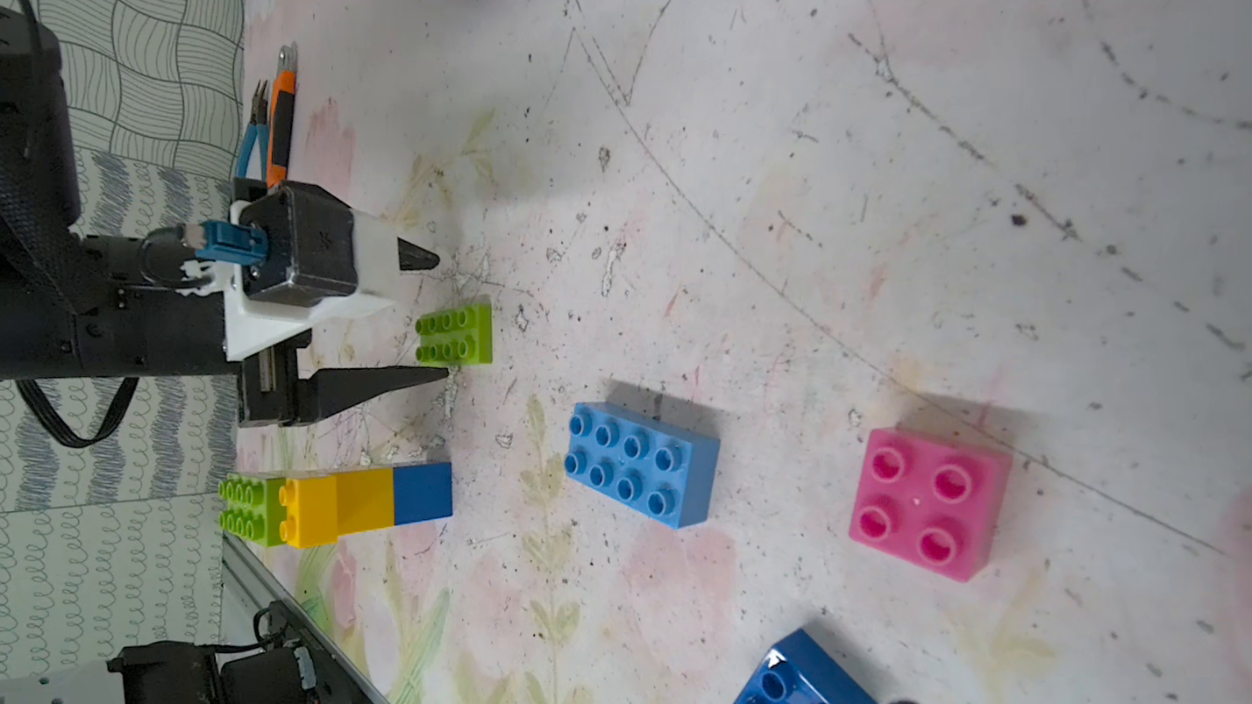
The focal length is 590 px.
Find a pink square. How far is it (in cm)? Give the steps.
Location: (932, 489)
Opposite edges: (912, 563), (941, 444)
Span in the image = √((941 - 912)² + (563 - 444)²) = 122 px
Physical span ≈ 3.2 cm
Depth = focal length · physical span / span in the image = 590 · 3.2 / 122 = 15.5 cm
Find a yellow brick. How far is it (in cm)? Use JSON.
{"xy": [307, 493], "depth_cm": 29.2}
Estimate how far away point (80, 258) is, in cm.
22.7
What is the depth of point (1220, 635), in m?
0.135
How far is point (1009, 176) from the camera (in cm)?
16.2
